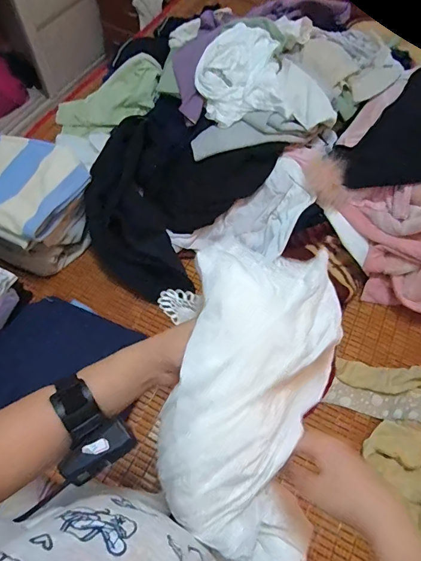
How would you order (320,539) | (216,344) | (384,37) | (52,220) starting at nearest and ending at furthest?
(216,344) < (320,539) < (52,220) < (384,37)

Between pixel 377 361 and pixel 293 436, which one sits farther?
pixel 377 361

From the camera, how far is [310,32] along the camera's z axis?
1036 millimetres

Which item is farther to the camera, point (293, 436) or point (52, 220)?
point (52, 220)

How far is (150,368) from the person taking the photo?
405 mm

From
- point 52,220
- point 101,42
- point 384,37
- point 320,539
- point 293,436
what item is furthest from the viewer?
point 101,42

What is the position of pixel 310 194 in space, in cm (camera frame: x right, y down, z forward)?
(25.2, -21.7, 96.0)

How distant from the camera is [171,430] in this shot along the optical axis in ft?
1.164

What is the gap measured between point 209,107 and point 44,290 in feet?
2.101

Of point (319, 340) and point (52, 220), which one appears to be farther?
point (52, 220)

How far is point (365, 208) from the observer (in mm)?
959

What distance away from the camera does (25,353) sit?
85.3cm

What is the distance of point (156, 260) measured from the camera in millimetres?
953

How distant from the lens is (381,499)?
0.334 metres

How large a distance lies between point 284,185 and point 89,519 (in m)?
0.844

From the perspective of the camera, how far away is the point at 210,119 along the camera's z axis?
3.292ft

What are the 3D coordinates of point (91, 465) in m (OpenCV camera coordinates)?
(-0.112, 0.175, 0.361)

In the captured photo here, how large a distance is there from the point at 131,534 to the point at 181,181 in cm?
82.2

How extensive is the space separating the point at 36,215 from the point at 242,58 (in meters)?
0.648

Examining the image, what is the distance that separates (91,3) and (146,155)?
1.596 metres

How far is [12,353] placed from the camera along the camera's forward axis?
0.838 meters

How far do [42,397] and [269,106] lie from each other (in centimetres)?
85.5

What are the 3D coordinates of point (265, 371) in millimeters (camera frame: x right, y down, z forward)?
(51, 84, 353)
